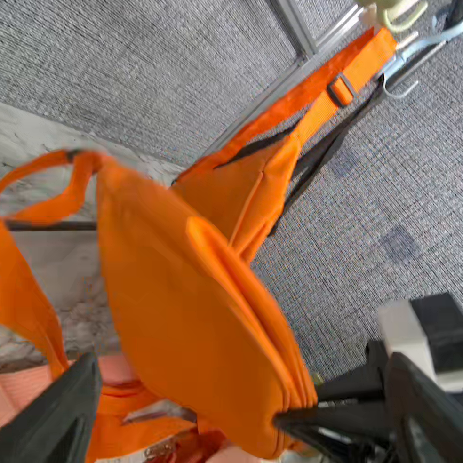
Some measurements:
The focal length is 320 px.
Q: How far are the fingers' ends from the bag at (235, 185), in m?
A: About 0.218 m.
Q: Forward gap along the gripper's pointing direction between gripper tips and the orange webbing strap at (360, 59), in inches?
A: Approx. 10.0 in.
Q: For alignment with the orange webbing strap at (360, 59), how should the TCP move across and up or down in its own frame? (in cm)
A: Shift 11.6 cm to the right and 5.5 cm up.
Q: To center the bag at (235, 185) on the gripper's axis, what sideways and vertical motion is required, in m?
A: To center the bag at (235, 185) on the tool axis, the gripper moves 0.001 m to the left and 0.049 m down.
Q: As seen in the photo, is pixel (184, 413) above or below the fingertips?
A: Pixel (184, 413) appears below the fingertips in the photo.
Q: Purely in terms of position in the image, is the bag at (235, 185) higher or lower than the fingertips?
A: The bag at (235, 185) is higher in the image.
